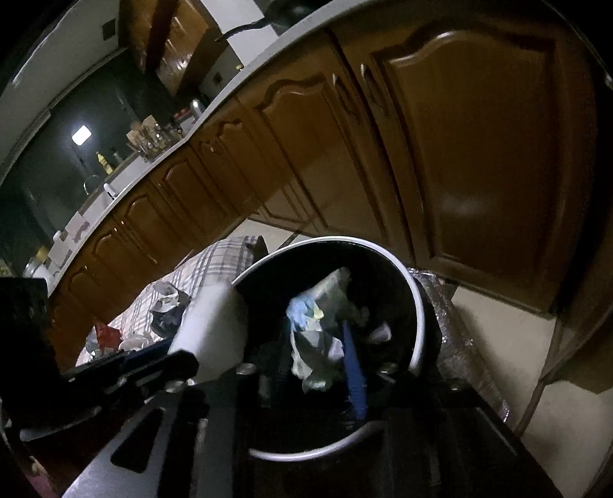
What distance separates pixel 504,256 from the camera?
38.8 cm
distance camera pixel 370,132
44.5 cm
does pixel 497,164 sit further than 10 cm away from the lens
yes
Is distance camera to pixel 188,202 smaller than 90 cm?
no
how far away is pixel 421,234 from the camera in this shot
56.0 cm
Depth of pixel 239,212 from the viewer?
159.8 cm
